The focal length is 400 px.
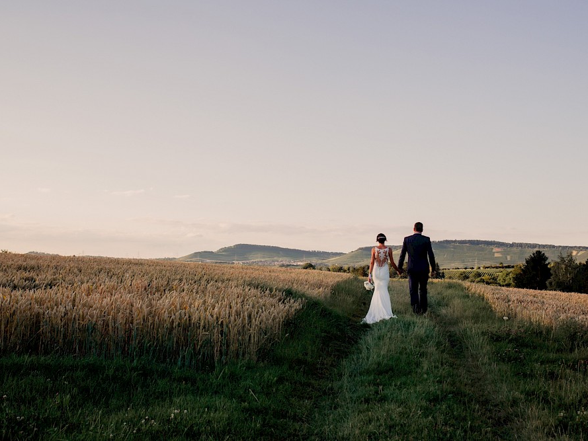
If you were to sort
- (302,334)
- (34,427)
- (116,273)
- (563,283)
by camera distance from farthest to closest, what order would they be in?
(563,283), (116,273), (302,334), (34,427)

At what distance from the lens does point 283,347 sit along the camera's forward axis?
10.2 meters

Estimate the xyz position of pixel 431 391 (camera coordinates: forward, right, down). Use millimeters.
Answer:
(7298, 2551, 3180)

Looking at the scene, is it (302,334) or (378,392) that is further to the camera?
(302,334)

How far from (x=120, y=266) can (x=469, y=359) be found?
73.1 ft

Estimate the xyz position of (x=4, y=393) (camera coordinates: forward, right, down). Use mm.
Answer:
(5824, -4246, 2536)

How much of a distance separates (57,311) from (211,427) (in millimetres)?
5034

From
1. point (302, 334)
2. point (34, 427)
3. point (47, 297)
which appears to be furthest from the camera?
point (302, 334)

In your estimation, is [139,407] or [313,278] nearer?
[139,407]

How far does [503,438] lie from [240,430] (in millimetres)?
4101

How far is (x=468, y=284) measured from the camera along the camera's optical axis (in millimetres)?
29333

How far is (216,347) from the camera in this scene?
898 cm

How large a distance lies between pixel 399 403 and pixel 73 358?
647cm

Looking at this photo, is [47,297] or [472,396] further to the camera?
[47,297]

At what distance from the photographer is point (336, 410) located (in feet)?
22.9

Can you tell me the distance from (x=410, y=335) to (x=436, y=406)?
429 centimetres

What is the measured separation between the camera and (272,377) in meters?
8.10

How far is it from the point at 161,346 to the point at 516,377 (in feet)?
25.8

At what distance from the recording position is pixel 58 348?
850 cm

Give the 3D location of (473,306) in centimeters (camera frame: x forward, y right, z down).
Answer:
(1759, 804, 386)

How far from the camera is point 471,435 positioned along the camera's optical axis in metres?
5.98

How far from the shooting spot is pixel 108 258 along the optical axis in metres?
41.7

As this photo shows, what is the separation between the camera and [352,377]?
875 centimetres
